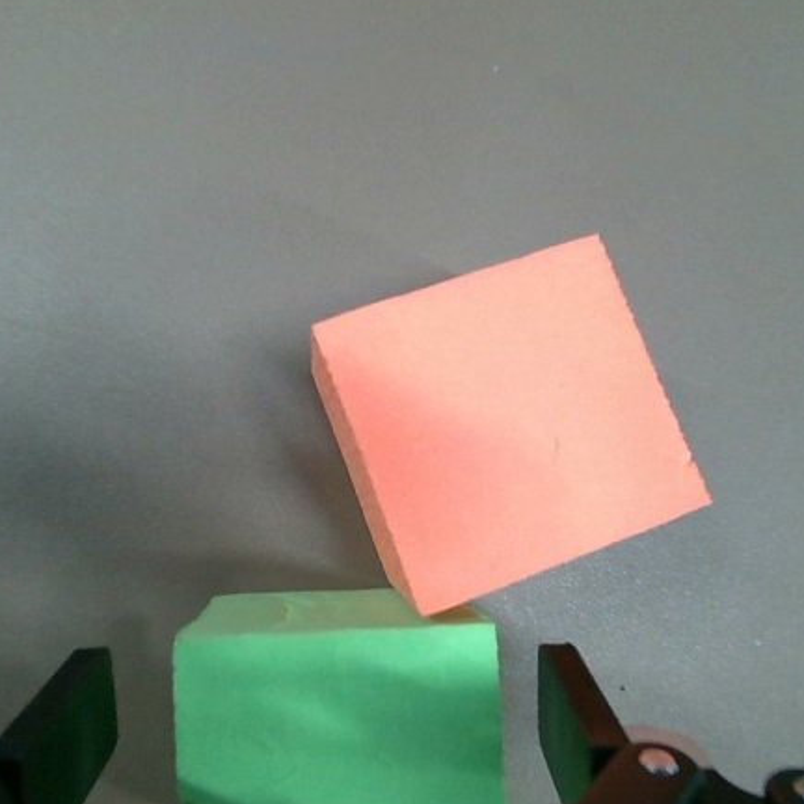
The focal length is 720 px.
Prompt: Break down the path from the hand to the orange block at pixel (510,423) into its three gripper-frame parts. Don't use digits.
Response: right four centimetres, up six centimetres, back two centimetres

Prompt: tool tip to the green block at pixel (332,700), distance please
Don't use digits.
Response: four centimetres

